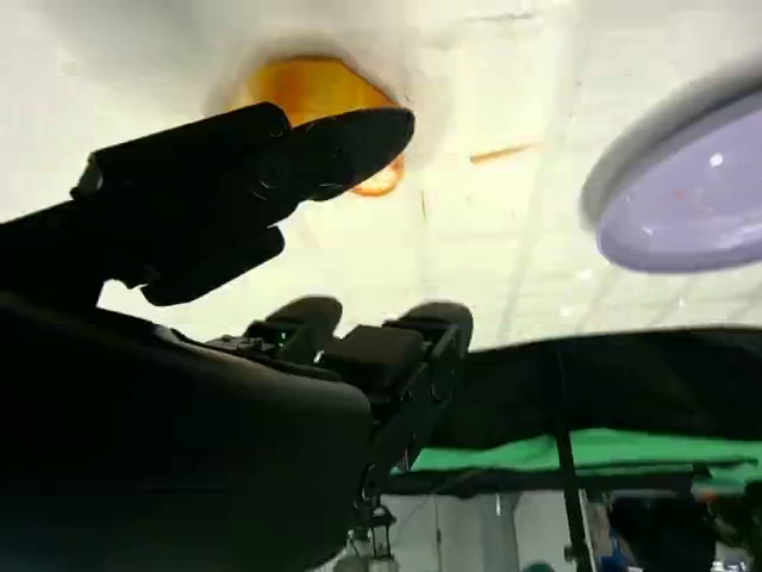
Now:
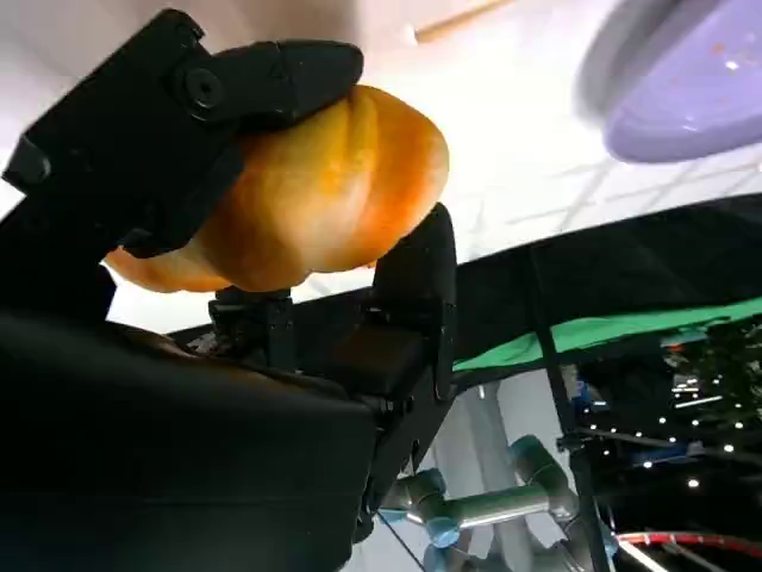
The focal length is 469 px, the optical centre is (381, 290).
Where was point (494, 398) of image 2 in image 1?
[511, 518]
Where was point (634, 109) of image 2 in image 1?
[621, 225]
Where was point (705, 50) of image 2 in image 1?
[671, 191]
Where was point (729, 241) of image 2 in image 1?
[751, 379]
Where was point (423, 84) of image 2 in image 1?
[469, 186]
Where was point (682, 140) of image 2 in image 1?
[665, 256]
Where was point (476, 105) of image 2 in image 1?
[506, 206]
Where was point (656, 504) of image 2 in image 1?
out of view
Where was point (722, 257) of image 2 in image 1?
[744, 394]
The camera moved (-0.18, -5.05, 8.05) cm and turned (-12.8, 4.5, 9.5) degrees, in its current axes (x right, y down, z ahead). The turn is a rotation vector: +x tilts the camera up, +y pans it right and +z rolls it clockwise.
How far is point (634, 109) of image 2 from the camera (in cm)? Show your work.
Match in image 1: (621, 225)
Lens distortion: small
Without the rotation = (621, 225) rotated by (12.8, -4.5, -9.5) degrees = (567, 80)
Disparity in x = 567 - 634 = -67 px
Pixels from centre = 567 - 381 = 186 px
Depth = (focal length * move right - pixels from centre * move ahead) / disparity = (469 * (-0.18) - 186 * 8.05) / (-67) = (-84.42 - 1497.3) / (-67) = -1581.72 / (-67) = 23.6 cm
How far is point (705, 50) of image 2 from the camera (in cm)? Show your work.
Match in image 1: (671, 191)
Lens distortion: small
Without the rotation = (671, 191) rotated by (12.8, -4.5, -9.5) degrees = (615, 35)
Disparity in x = 615 - 705 = -90 px
Pixels from centre = 615 - 381 = 234 px
Depth = (focal length * move right - pixels from centre * move ahead) / disparity = (469 * (-0.18) - 234 * 8.05) / (-90) = (-84.42 - 1883.7) / (-90) = -1968.12 / (-90) = 21.9 cm
